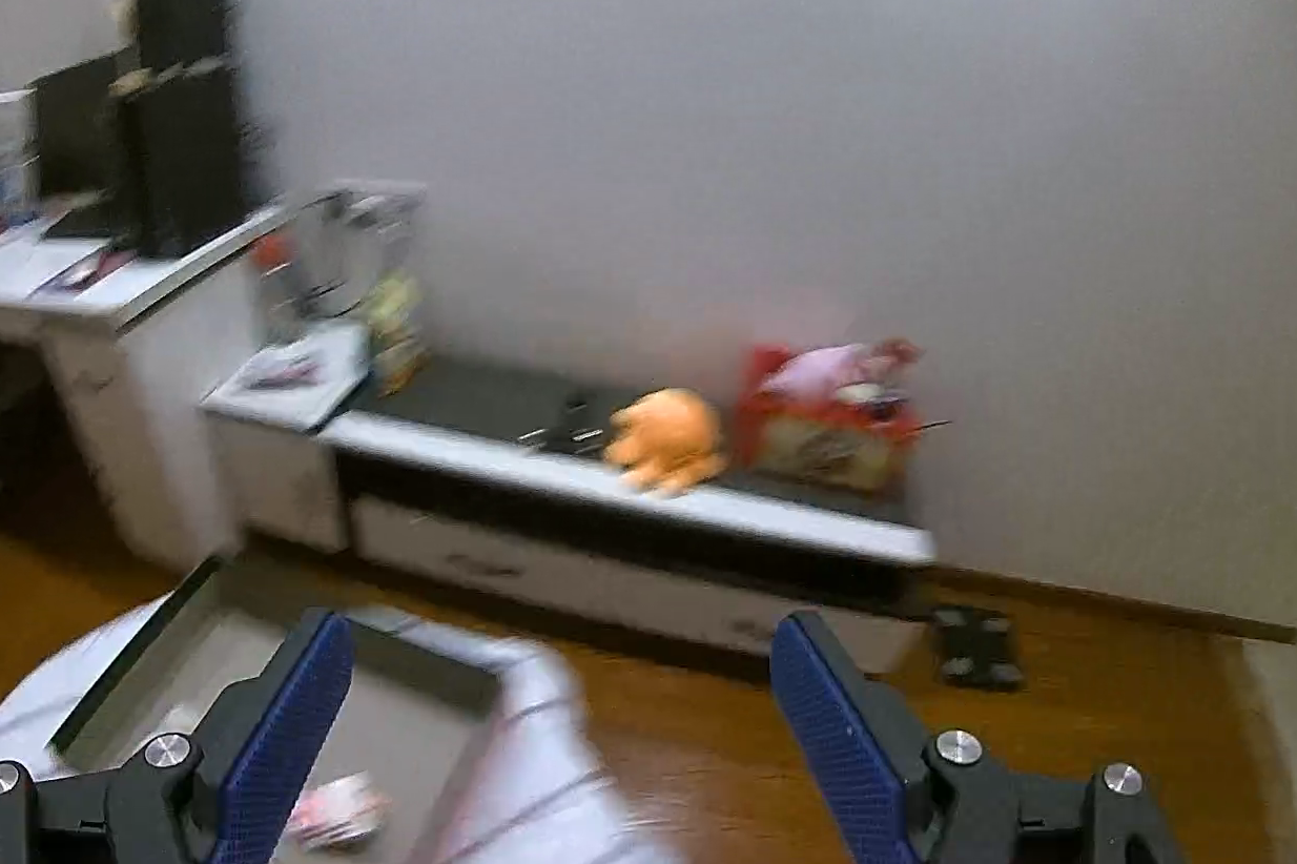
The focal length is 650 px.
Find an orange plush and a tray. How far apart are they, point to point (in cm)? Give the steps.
Orange plush: pixel (672, 435), depth ≈ 112.6 cm
Tray: pixel (414, 720), depth ≈ 44.8 cm
Offset across the image ≈ 38.4 cm
Depth offset = 112.6 − 44.8 = 67.8 cm
Distance = √(offset across the image² + depth offset²) = √(38.4² + 67.8²) = 77.9 cm
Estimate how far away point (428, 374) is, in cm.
141.3
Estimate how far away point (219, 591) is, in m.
0.502
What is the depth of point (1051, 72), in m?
0.792
